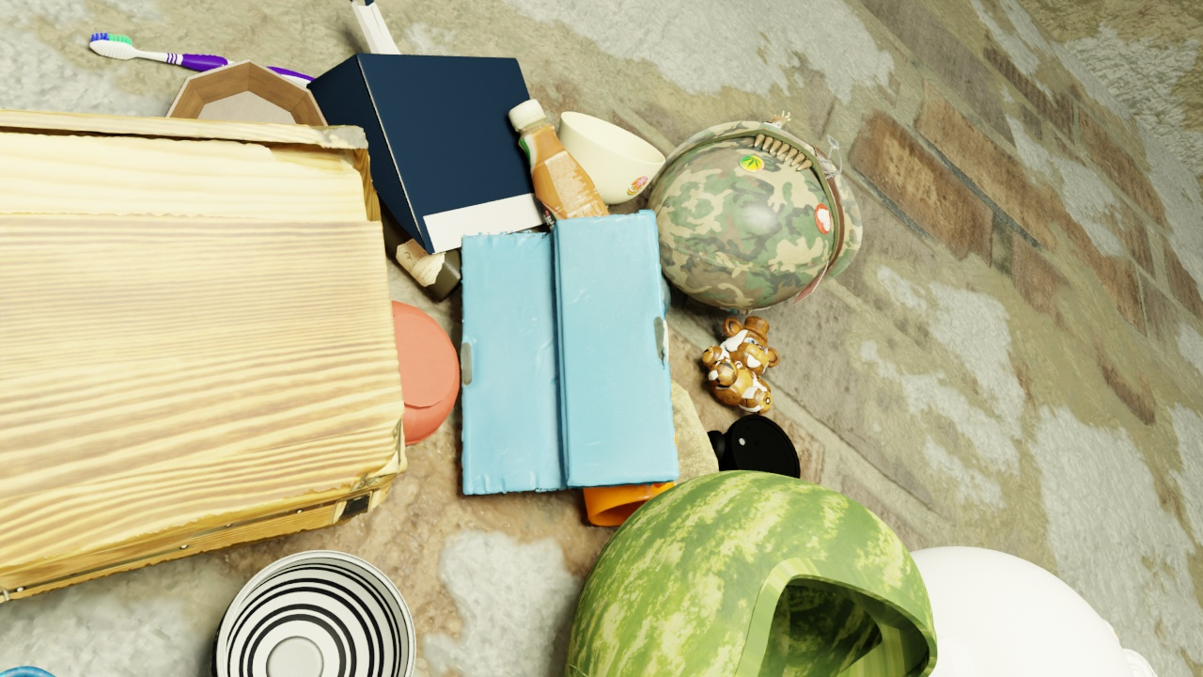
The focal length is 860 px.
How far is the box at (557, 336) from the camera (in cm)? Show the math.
Endpoints: (570, 220), (570, 488)
Physical size ≈ 22.0 cm
Size in the image = 488 - 220 = 268 px
Depth = focal length × physical size / size in the image = 860 × 22.0 / 268 = 70.6 cm
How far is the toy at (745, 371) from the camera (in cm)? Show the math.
Endpoints: (749, 315), (749, 413)
Physical size ≈ 10.4 cm
Size in the image = 413 - 315 = 98 px
Depth = focal length × physical size / size in the image = 860 × 10.4 / 98 = 91.3 cm
